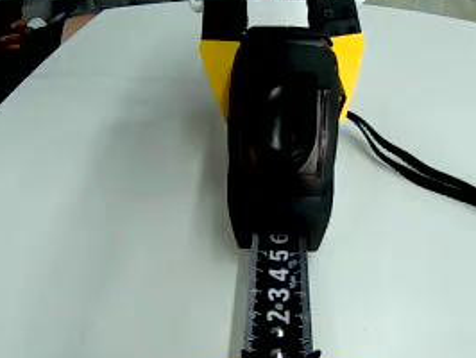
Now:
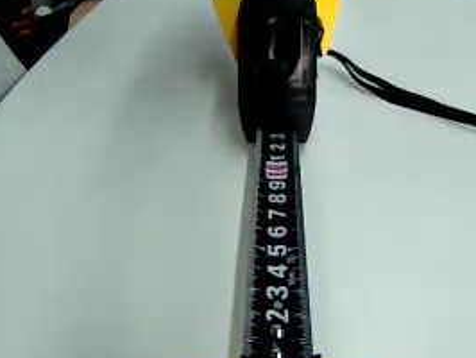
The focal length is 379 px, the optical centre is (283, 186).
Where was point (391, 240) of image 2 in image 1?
out of view
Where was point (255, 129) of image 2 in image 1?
[250, 229]
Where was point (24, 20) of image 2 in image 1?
[13, 34]
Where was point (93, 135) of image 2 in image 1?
[57, 209]
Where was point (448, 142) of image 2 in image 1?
out of view
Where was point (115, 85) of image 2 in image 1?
[88, 138]
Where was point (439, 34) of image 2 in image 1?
[464, 82]
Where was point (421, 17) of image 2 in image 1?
[442, 58]
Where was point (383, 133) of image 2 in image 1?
[408, 226]
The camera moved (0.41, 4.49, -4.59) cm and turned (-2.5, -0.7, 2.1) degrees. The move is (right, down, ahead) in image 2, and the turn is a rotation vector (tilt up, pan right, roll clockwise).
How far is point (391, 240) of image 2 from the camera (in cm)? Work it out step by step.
Same point in image 1: out of view, so can't triangulate
Depth by eye ≈ 18.0 cm
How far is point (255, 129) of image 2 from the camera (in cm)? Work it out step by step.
Same point in image 1: (250, 229)
Lens distortion: small
Without the rotation = (250, 229) rotated by (2.5, 0.7, -2.1) degrees = (256, 213)
Shift in y = 213 - 129 = 84 px
Pixels from centre = 213 - 186 = 27 px
Depth = (focal length * move down - pixels from centre * move ahead) / shift = (379 * 4.49 - 27 * (-4.59)) / 84 = (1701.71 - (-123.93)) / 84 = 1825.64 / 84 = 21.7 cm
